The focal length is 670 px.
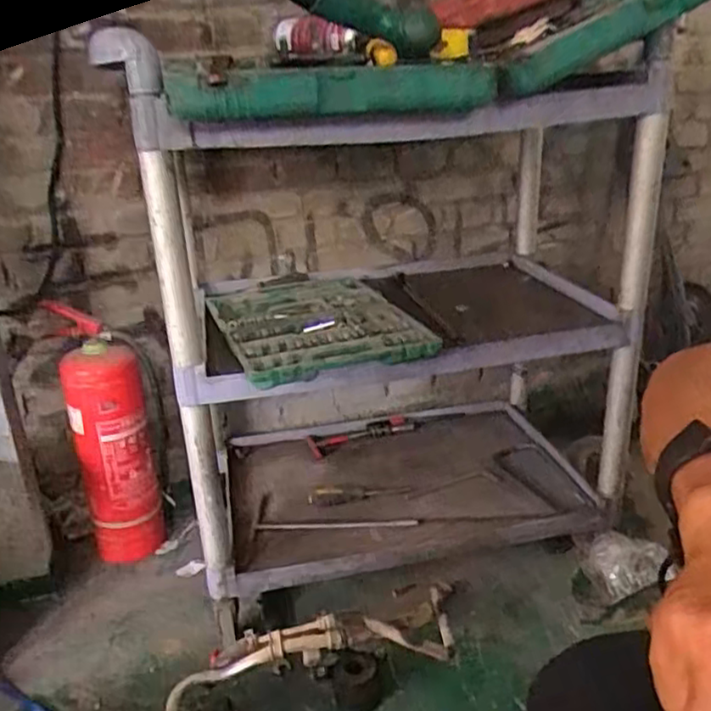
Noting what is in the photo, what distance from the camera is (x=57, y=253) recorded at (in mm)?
1119

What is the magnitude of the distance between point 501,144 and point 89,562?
3.723ft

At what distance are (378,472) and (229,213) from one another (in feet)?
1.76

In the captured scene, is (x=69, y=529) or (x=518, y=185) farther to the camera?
(x=518, y=185)

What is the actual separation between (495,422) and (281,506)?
0.51 m

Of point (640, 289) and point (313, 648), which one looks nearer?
point (313, 648)

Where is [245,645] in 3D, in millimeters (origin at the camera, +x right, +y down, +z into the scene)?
(-149, 392, 912)

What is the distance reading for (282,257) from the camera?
1.27 meters

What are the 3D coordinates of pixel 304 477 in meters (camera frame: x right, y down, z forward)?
(-0.095, 0.225, 1.245)

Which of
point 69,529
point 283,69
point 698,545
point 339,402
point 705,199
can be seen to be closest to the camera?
point 698,545

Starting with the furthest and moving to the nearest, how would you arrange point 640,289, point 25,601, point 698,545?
point 25,601
point 640,289
point 698,545

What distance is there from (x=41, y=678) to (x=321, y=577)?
1.428 ft

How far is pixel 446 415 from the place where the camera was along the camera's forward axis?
1.44 metres

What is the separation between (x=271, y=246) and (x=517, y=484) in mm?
626

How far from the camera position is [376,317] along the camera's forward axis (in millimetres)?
996

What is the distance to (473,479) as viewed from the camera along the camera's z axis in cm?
121.6

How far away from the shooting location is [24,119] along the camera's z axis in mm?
995

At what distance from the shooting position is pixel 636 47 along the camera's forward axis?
84.9cm

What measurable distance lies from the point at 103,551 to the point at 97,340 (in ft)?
1.30

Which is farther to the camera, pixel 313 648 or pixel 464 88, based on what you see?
pixel 313 648

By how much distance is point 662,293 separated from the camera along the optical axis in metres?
1.68

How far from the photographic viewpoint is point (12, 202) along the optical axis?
105.5cm

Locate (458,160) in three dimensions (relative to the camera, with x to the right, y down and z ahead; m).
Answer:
(0.211, -0.399, 1.383)
